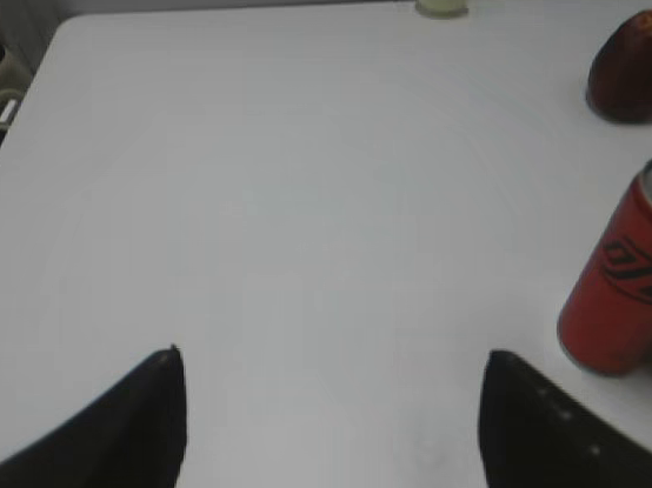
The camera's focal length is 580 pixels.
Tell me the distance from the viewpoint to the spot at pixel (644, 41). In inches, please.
Roughly 19.5 inches.
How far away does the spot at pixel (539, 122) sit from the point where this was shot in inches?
Roughly 21.4 inches.
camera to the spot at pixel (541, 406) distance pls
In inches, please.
Roughly 3.7 inches.
